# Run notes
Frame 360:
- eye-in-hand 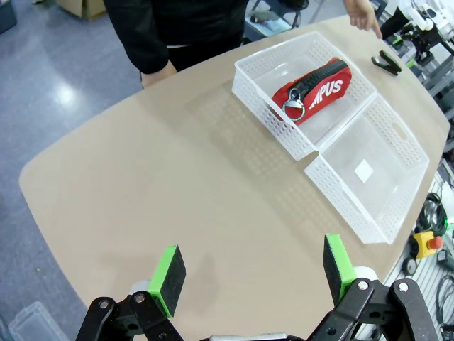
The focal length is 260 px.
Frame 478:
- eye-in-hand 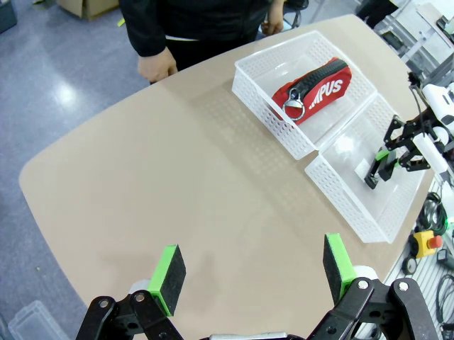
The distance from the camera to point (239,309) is 0.360 m.
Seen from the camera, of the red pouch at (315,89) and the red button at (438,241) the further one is the red button.
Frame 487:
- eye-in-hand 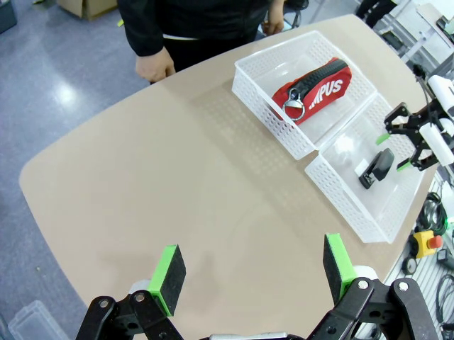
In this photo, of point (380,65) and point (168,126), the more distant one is point (380,65).
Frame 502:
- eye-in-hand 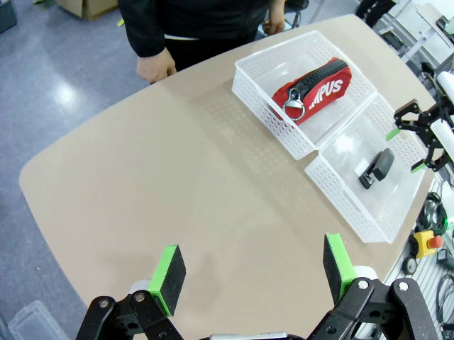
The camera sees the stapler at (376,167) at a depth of 0.467 m.
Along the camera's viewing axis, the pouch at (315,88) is 0.441 m out.
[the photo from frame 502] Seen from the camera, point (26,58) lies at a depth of 1.391 m.
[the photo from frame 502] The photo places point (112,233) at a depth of 0.356 m.
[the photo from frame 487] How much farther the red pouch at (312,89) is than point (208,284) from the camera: 0.073 m.
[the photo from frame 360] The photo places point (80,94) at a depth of 1.404 m.
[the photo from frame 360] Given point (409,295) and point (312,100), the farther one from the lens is point (312,100).
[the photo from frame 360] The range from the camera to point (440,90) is 1.626 m.
